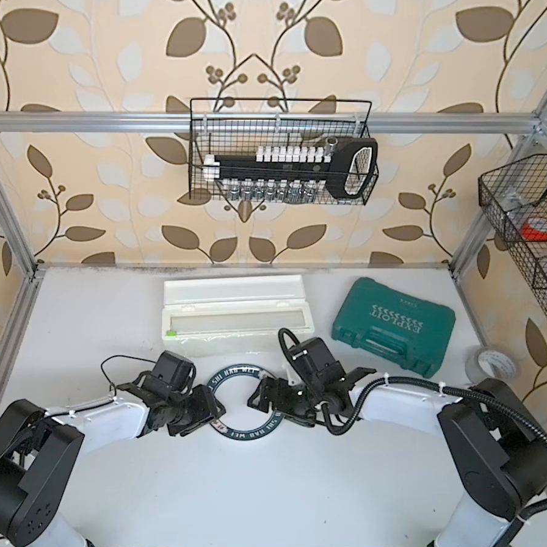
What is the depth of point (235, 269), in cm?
124.7
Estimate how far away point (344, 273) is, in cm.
122.5
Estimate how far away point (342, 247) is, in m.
1.226
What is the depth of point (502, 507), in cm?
48.2
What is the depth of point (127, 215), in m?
1.140
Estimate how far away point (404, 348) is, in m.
1.013
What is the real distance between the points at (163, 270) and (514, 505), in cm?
93.9
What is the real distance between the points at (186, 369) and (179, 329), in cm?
24.8
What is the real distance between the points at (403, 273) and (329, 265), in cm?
19.9
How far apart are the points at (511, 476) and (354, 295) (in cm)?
67.9
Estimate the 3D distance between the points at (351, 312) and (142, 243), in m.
0.575
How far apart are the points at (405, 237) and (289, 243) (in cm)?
30.6
